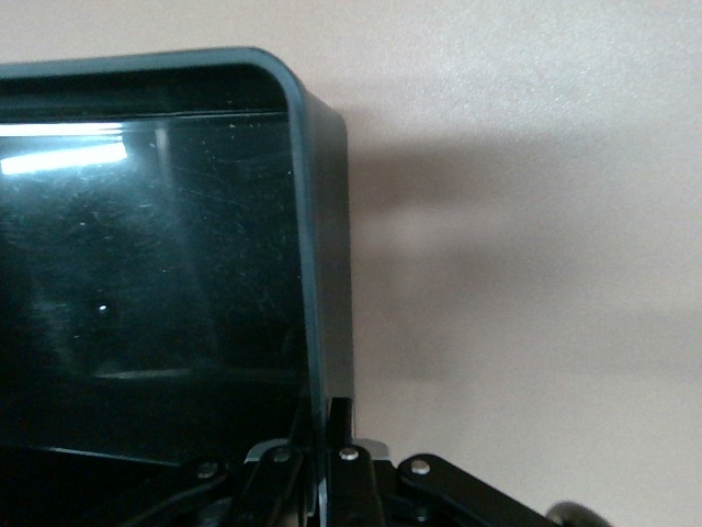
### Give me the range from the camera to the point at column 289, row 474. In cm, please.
10.8 centimetres

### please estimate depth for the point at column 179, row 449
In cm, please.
26.5 centimetres

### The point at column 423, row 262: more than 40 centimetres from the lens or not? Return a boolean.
false

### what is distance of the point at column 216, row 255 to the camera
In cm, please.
22.5 centimetres

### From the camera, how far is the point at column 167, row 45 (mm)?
206 millimetres

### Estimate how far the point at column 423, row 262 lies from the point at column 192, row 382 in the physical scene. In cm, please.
15.5 centimetres

